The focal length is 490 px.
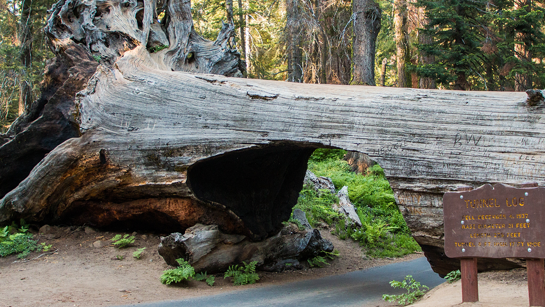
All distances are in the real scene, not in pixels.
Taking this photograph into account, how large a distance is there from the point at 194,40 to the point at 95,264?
6.09 meters

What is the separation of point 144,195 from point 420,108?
5072 mm

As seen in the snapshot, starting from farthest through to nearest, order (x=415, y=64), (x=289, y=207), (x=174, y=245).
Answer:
(x=415, y=64) > (x=289, y=207) > (x=174, y=245)

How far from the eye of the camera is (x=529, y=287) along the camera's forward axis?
4541 mm

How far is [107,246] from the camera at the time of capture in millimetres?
9306

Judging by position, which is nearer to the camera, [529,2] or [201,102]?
[201,102]

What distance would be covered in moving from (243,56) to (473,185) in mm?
17339

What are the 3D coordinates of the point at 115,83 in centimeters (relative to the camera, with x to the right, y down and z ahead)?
(-293, -130, 903)

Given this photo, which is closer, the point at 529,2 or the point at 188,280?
the point at 188,280

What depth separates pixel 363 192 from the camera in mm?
15168

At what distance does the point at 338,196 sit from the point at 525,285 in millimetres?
8560

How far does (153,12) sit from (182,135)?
4.91 meters

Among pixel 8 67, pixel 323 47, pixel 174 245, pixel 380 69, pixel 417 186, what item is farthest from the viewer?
pixel 380 69

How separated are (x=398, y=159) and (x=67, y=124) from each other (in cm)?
756

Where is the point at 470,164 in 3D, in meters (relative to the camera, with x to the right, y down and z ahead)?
(2.52, 0.14, 6.20)

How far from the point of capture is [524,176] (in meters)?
5.87

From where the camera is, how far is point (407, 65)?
13361 mm

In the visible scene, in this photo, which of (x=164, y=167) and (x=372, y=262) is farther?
(x=372, y=262)

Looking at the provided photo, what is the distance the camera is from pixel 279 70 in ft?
95.3

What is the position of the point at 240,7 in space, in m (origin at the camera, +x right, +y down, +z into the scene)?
(-1.53, -6.99, 23.23)

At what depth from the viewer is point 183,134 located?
8.06m

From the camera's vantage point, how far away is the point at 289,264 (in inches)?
375

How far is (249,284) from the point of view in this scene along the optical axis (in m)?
8.27
